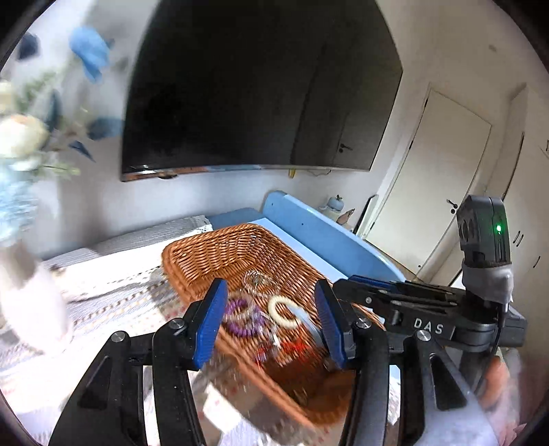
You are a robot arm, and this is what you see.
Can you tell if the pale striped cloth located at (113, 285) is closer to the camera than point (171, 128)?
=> nope
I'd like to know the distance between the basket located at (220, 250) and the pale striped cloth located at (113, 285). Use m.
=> around 0.18 m
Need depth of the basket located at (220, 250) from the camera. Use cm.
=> around 32 cm
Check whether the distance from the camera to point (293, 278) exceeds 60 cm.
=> nope
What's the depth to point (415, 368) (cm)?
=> around 5 cm
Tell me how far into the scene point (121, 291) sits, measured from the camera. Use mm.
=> around 232 mm
